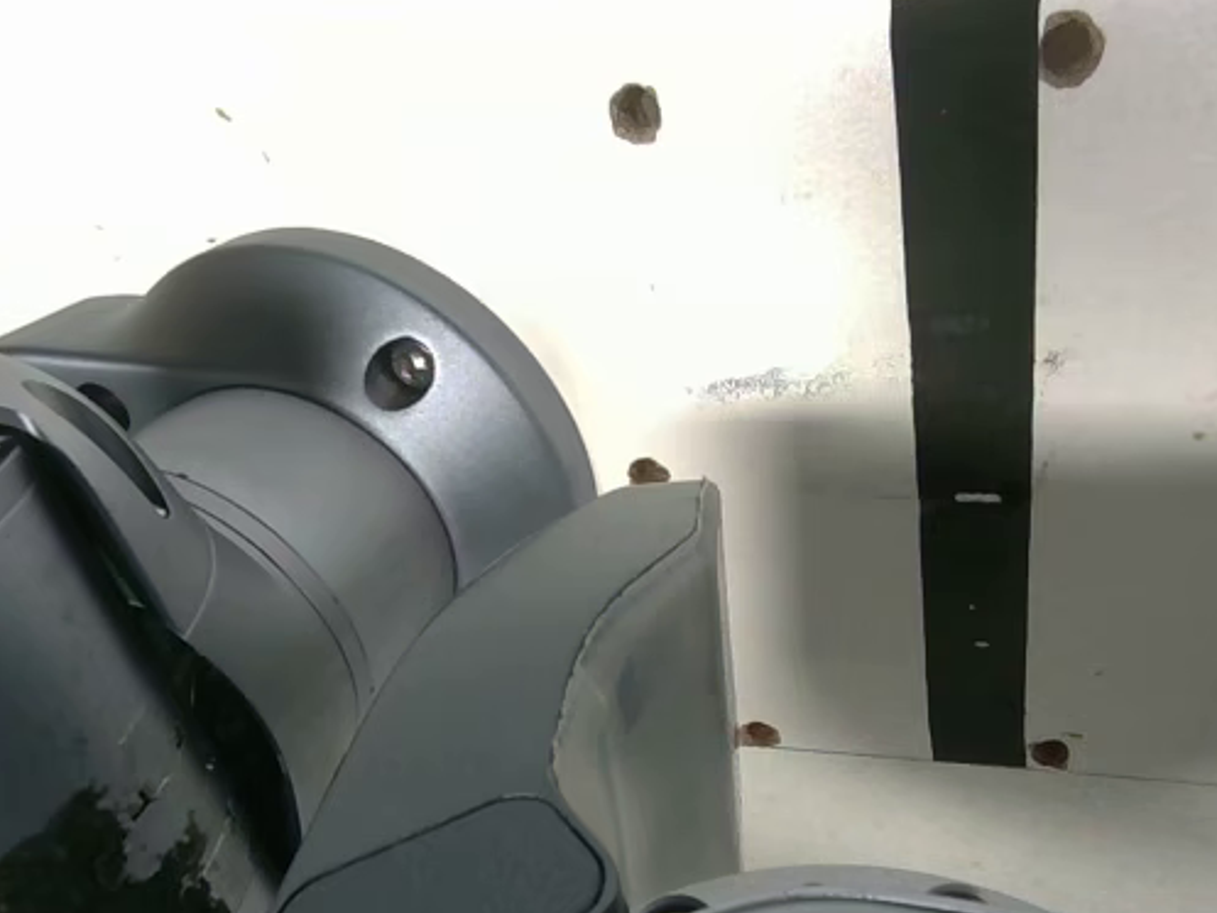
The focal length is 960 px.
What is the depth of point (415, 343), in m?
0.171
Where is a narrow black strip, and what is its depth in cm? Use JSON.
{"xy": [963, 45], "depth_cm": 13.4}
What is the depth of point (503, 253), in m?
0.170
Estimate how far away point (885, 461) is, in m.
0.175
